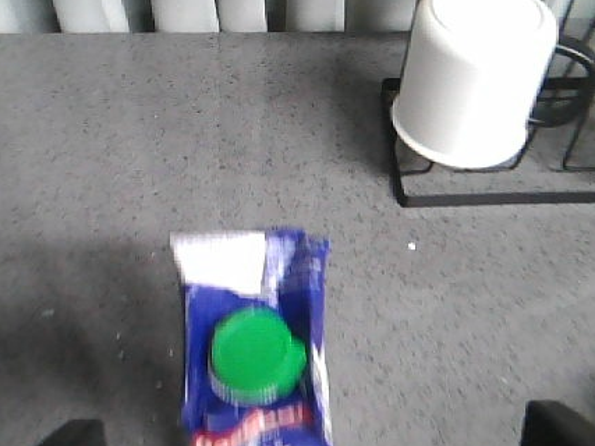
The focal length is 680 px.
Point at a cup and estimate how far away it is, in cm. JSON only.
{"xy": [487, 39], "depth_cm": 41.0}
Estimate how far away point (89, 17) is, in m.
0.586
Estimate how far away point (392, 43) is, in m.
0.636
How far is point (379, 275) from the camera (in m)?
0.508
